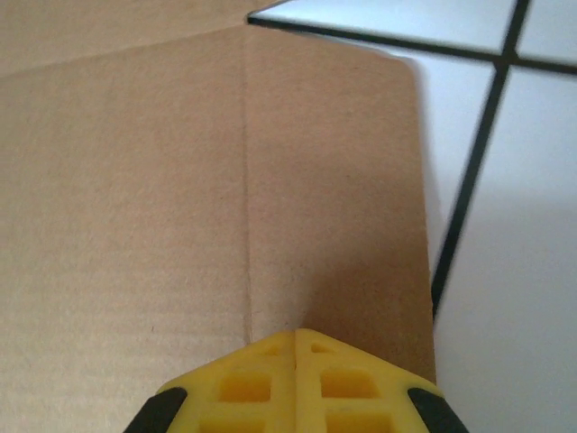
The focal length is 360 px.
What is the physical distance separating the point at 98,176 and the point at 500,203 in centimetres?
12.2

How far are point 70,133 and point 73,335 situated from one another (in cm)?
6.9

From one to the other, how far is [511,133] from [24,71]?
0.541ft

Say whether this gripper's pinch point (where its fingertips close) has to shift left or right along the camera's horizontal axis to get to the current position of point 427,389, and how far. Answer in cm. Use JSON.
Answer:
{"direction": "right", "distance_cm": 2.3}

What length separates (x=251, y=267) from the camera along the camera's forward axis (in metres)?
0.10

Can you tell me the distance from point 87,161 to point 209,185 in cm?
4.7

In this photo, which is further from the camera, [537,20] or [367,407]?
[537,20]

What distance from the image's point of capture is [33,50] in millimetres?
132

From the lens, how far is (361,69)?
101mm

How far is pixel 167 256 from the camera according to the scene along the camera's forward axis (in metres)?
0.11

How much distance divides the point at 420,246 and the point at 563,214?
34 millimetres

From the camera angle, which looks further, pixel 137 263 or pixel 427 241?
pixel 137 263

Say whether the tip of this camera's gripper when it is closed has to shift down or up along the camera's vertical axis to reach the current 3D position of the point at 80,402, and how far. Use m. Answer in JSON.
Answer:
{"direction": "down", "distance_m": 0.024}

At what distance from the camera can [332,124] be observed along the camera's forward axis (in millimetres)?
102

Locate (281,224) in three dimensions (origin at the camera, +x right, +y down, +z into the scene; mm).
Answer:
(-2, 1, 103)

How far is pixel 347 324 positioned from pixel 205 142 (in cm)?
6.9

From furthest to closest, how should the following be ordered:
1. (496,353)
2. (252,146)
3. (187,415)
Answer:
(252,146)
(496,353)
(187,415)

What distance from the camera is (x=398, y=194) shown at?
0.313ft

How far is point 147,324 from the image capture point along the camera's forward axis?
11.0 centimetres

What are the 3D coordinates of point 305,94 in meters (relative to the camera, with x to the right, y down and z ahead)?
(0.005, -0.037, 0.105)

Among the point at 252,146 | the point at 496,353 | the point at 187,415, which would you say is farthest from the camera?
the point at 252,146

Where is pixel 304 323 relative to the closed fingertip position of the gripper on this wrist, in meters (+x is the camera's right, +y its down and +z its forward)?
(0.002, -0.006, 0.005)

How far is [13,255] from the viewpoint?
0.411 feet

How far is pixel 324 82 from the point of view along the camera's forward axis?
103 mm

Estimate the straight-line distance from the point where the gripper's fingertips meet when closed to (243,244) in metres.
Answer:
0.03

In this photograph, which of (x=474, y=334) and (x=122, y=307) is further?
(x=122, y=307)

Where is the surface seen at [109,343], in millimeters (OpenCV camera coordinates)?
(-57, 39, 112)
